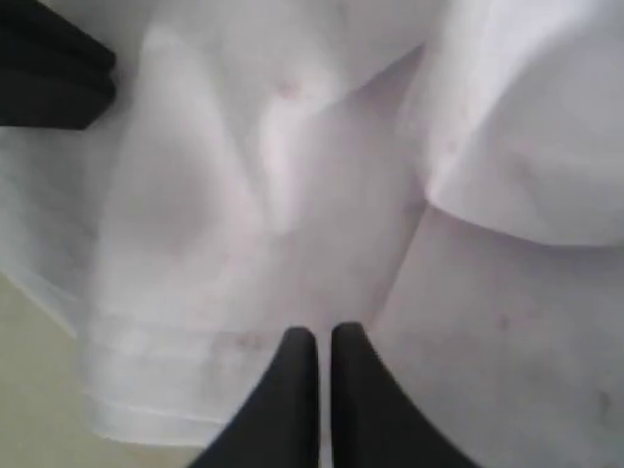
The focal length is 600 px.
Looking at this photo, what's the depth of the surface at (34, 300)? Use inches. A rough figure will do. 7 inches.
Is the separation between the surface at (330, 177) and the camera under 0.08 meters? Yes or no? No.
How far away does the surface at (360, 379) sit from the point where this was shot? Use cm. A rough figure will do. 9 centimeters.
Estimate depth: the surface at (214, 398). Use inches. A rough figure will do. 6 inches.
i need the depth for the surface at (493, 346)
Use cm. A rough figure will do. 14 centimeters.
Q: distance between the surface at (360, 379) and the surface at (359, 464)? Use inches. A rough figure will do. 1 inch.
